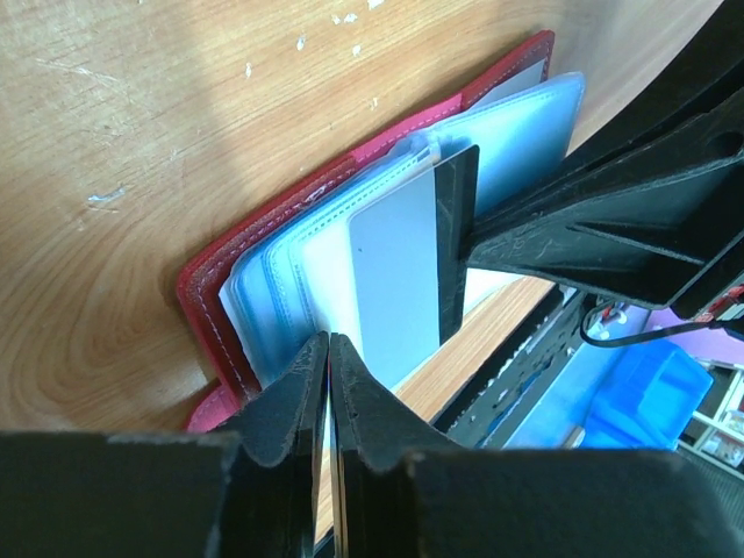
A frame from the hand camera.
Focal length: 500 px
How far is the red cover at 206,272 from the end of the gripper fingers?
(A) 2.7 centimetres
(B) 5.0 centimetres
B
